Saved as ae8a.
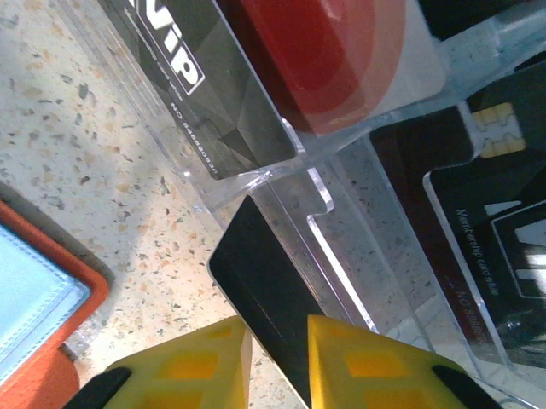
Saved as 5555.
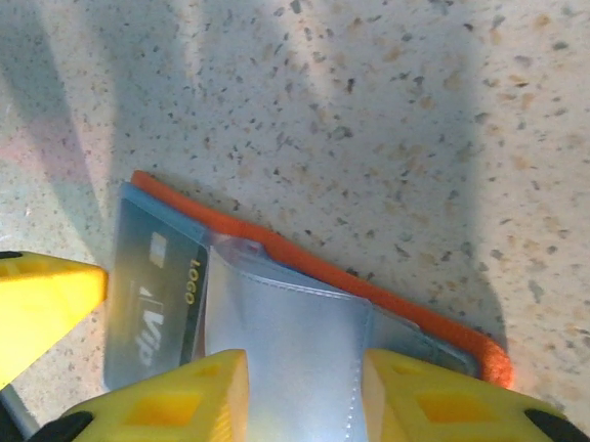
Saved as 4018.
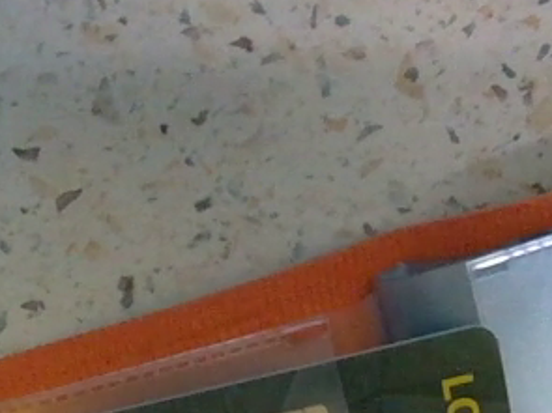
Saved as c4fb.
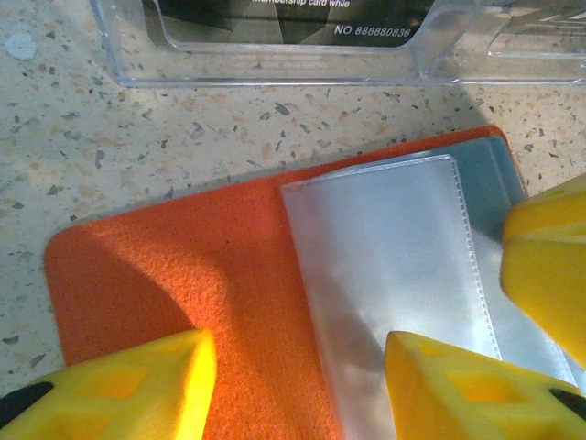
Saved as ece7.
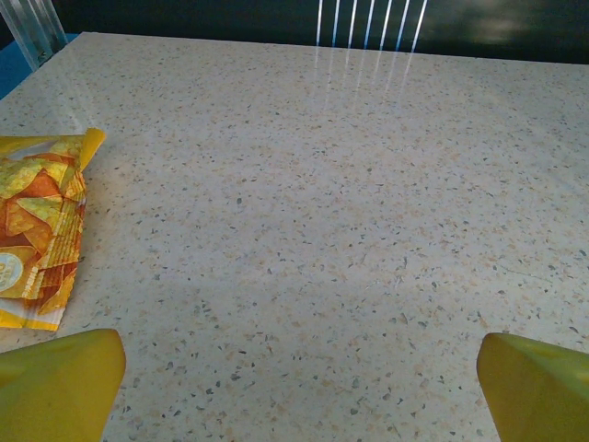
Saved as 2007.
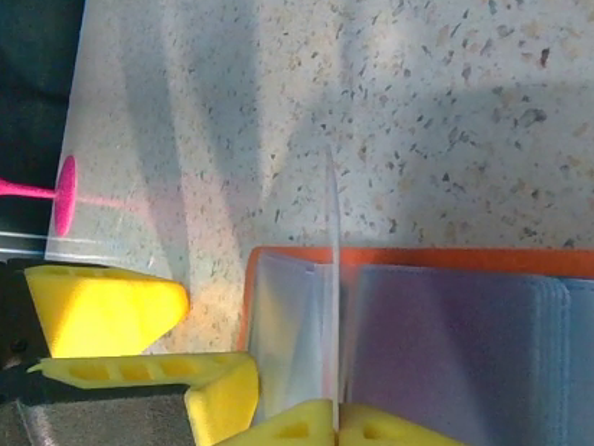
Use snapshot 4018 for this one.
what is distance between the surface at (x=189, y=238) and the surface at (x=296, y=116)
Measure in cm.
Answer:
About 2.1 centimetres apart.
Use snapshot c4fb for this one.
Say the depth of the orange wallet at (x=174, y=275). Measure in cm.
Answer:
That's 9.6 centimetres.
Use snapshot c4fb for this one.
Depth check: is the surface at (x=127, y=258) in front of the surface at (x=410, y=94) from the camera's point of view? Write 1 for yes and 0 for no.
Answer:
1
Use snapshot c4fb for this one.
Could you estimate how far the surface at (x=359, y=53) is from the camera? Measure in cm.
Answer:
Estimated at 12.1 centimetres.
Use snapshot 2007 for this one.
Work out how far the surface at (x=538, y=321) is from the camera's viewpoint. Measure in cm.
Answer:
Close to 9.4 centimetres.
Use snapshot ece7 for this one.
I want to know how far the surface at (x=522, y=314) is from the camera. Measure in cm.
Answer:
Around 18.4 centimetres.
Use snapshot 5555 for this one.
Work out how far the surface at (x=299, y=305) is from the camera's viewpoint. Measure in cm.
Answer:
9.7 centimetres or so.
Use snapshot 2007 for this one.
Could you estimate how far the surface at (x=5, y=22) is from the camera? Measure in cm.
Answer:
Approximately 59.4 centimetres.
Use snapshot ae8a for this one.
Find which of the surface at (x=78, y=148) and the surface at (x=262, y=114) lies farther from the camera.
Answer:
It would be the surface at (x=78, y=148).
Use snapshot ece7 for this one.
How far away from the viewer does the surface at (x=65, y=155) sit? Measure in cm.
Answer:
The camera is 21.9 centimetres from the surface at (x=65, y=155).
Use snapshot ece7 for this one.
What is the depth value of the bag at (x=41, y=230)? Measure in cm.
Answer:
18.6 centimetres.
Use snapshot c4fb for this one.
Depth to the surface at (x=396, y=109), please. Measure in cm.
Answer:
12.3 centimetres or so.
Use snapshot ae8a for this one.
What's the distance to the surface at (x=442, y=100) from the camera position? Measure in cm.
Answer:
That's 6.5 centimetres.
